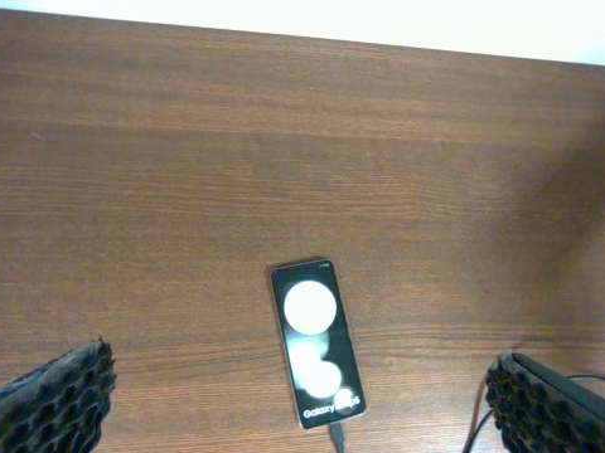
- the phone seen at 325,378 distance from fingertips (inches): 13.9
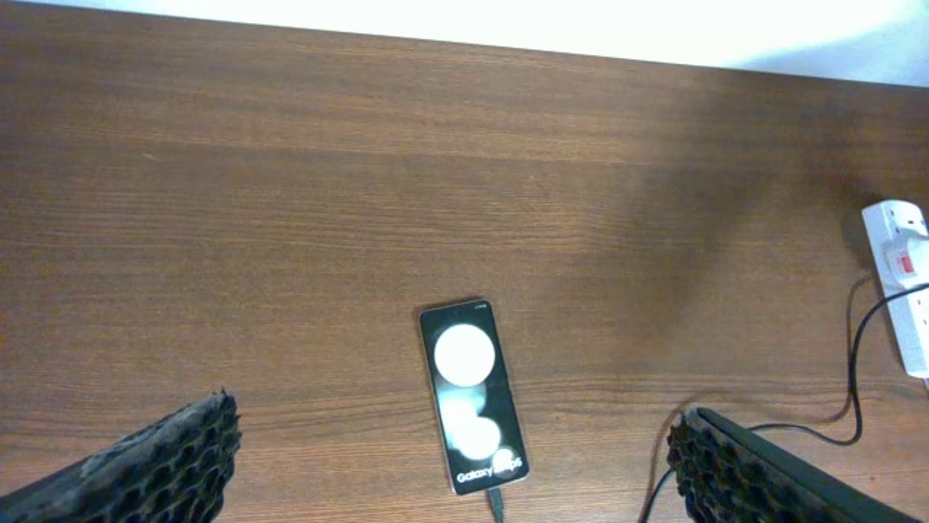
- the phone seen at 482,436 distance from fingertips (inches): 13.9
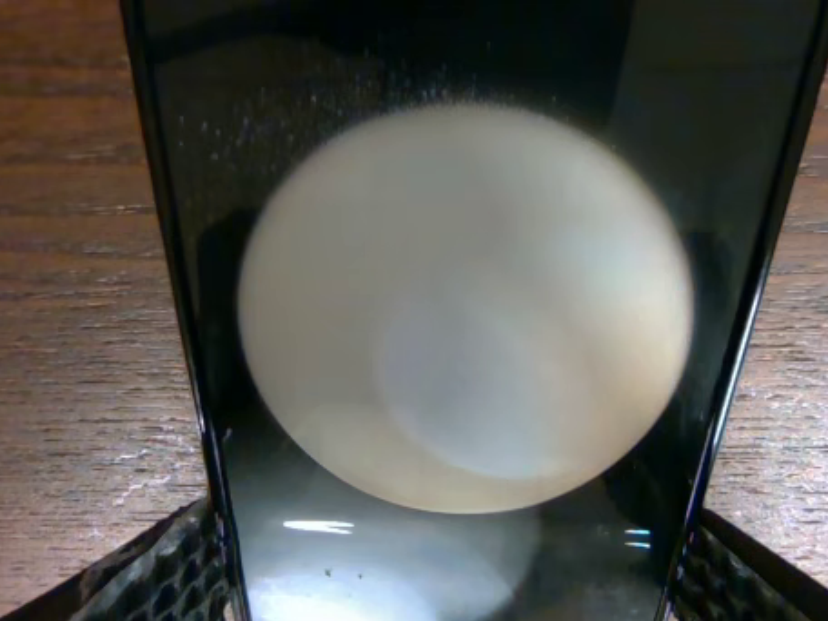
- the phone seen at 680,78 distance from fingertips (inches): 2.9
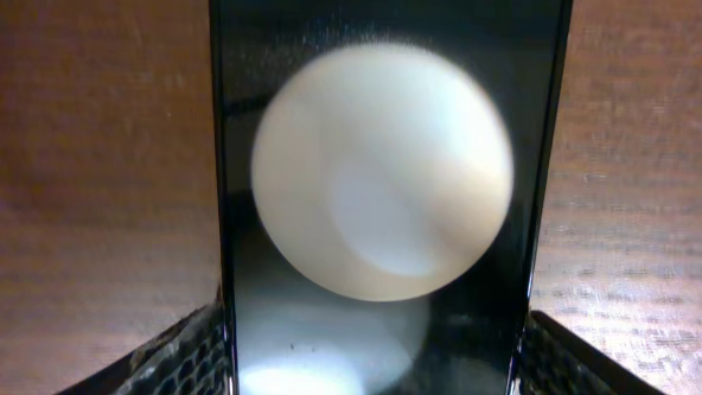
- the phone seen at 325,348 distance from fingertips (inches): 0.5
